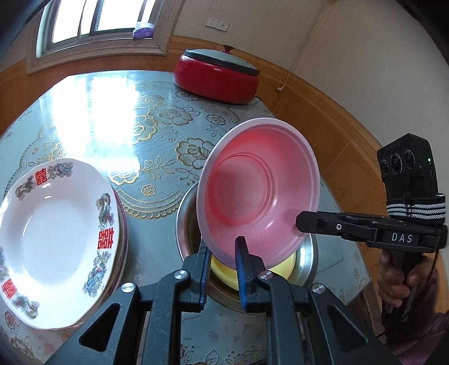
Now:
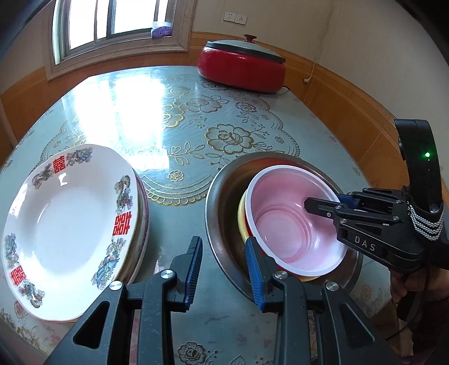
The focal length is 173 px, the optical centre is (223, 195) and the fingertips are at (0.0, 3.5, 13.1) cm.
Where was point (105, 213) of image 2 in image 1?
[87, 226]
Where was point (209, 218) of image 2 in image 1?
[179, 231]
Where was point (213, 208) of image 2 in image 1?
[183, 221]
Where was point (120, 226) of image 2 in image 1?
[104, 240]
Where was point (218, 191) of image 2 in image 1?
[187, 205]
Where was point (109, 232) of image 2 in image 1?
[93, 245]
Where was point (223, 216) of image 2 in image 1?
[192, 228]
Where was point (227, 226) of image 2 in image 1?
[195, 238]
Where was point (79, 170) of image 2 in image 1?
[61, 184]
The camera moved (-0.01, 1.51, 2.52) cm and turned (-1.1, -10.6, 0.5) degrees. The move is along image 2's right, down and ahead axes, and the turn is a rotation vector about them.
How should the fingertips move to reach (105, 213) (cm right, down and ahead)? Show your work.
Match in image 1: (87, 226)
Lens distortion: too large to triangulate
Depth ≈ 15.1 cm
Right of the camera ≈ -12.6 cm
Down from the camera ≈ 1.8 cm
From the fingertips = (right, down, depth) − fingertips = (-12.6, 1.8, 15.1) − (0.0, 3.5, 13.1) = (-12.6, -1.7, 2.0) cm
Between the fingers? no
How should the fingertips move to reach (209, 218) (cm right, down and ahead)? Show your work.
Match in image 1: (179, 231)
Lens distortion: too large to triangulate
Depth ≈ 13.2 cm
Right of the camera = (x − centre x) × depth / focal length = (209 − 223) × 13.2 / 173 = -1.1 cm
Down from the camera = (y − centre y) × depth / focal length = (218 − 195) × 13.2 / 173 = 1.8 cm
From the fingertips = (right, down, depth) − fingertips = (-1.1, 1.8, 13.2) − (0.0, 3.5, 13.1) = (-1.1, -1.7, 0.1) cm
Between the fingers? maybe
